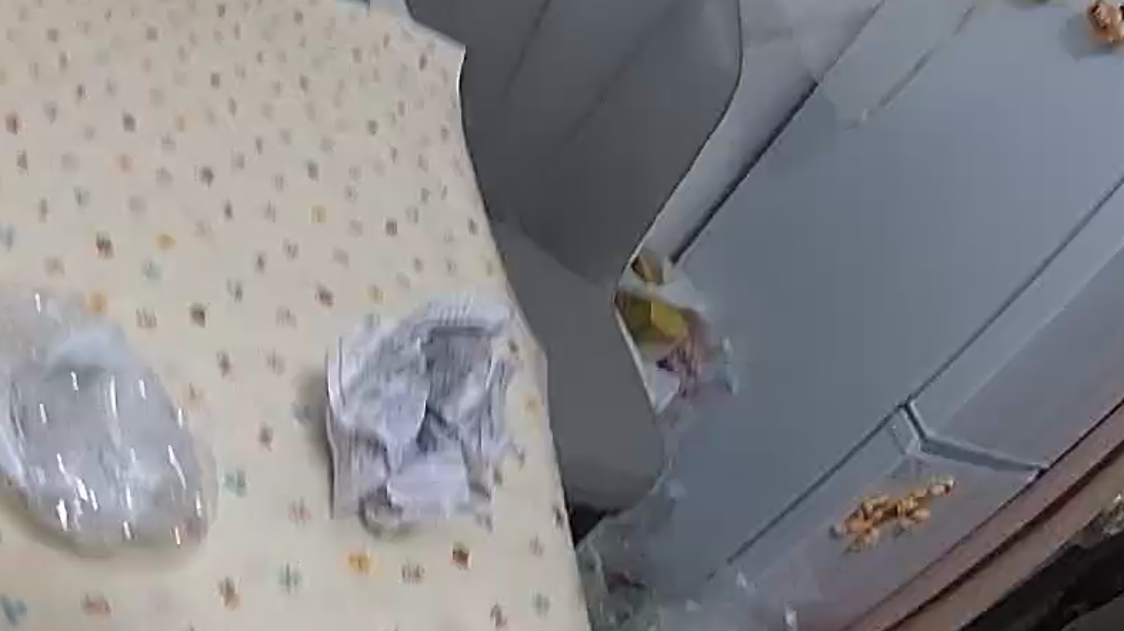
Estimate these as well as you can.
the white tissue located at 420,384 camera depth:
268 mm
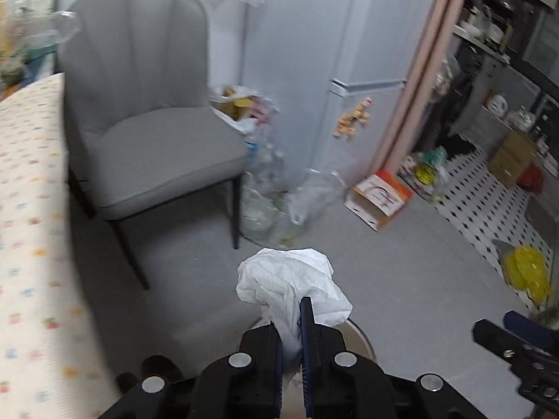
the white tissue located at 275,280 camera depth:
130 mm
